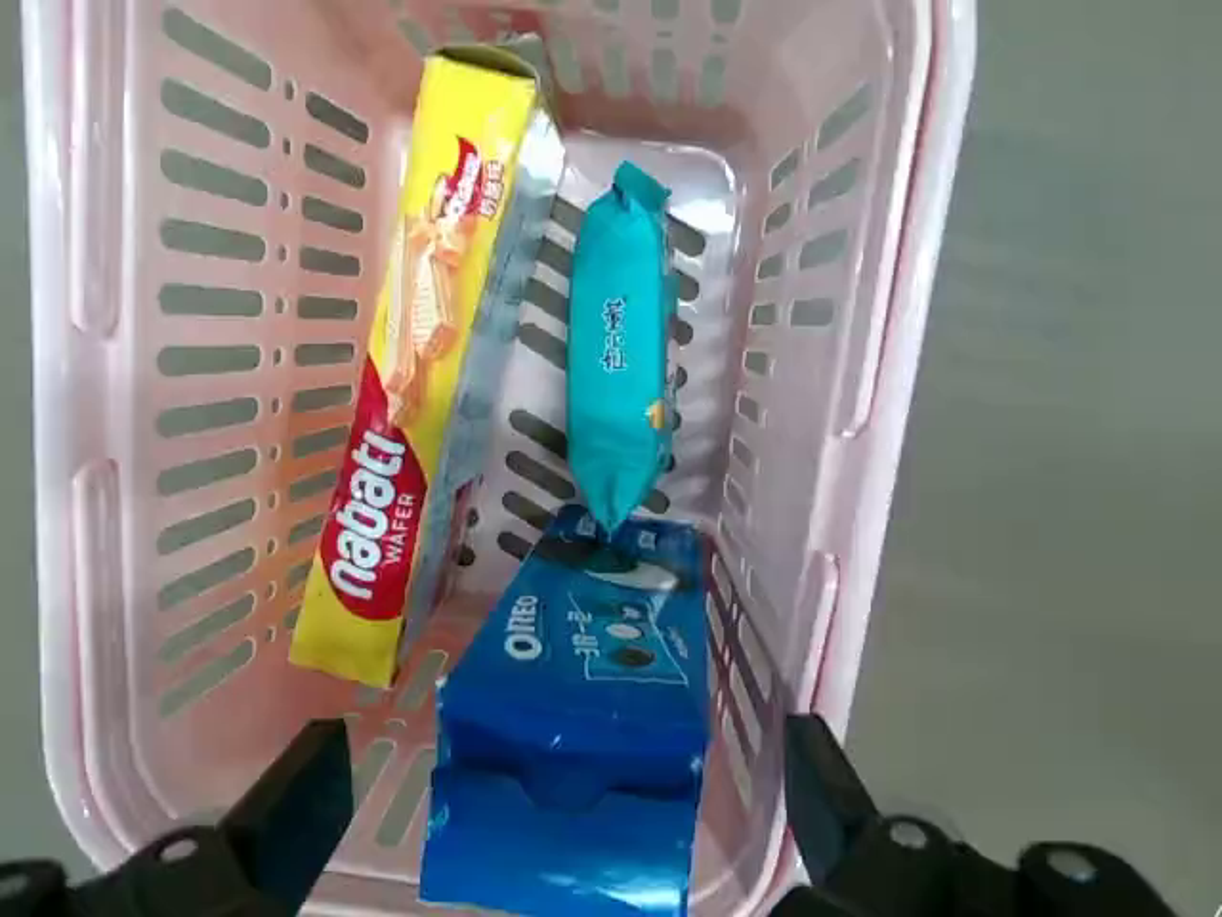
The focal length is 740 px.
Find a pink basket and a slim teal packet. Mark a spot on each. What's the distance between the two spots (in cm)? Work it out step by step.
Pink basket: pixel (113, 384), depth ≈ 18.2 cm
Slim teal packet: pixel (625, 373), depth ≈ 26.8 cm
Offset across the image ≈ 12.9 cm
Depth offset = 26.8 - 18.2 = 8.6 cm
Distance = √(offset across the image² + depth offset²) = √(12.9² + 8.6²) = 15.5 cm
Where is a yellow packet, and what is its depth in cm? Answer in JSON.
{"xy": [409, 470], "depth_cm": 22.7}
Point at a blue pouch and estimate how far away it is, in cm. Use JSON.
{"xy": [573, 767], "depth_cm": 15.6}
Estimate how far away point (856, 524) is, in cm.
16.7
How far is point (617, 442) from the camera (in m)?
0.274
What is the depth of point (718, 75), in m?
0.242
